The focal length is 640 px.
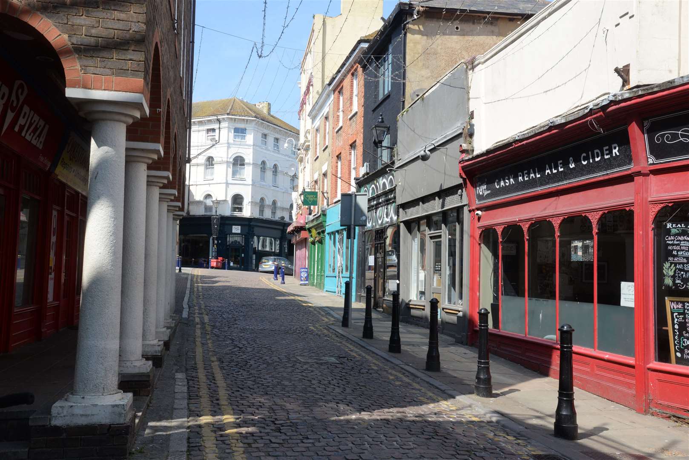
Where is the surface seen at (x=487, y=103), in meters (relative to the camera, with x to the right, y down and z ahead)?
(2.94, -2.59, 13.05)

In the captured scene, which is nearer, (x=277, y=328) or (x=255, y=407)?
(x=255, y=407)

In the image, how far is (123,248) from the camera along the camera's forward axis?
736 cm

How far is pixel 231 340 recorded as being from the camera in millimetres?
12844

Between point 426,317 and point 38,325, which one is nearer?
point 38,325

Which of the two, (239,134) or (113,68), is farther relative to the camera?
(239,134)

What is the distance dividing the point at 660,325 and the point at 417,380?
3485 mm

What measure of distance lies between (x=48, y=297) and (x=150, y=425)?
252 inches

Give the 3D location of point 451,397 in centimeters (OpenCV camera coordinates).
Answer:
(143, 224, 852)

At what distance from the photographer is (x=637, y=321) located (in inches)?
320

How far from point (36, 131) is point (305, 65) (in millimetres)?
33047

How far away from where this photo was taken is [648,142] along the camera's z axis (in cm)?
801

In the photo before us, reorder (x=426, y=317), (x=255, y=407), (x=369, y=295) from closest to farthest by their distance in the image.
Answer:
(x=255, y=407) → (x=369, y=295) → (x=426, y=317)

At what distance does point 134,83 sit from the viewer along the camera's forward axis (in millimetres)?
5641

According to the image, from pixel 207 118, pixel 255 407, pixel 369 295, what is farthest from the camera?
pixel 207 118

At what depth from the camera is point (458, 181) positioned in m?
13.9

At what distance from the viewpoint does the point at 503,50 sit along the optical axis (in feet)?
41.0

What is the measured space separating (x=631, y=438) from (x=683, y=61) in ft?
15.7

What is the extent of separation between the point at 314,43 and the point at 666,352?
31.9 m

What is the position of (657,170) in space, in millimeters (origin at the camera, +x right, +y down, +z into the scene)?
(3902, -746, 7938)

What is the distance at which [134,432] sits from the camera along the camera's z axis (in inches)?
232

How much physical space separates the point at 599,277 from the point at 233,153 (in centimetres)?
5299

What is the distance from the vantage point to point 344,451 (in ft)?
19.1
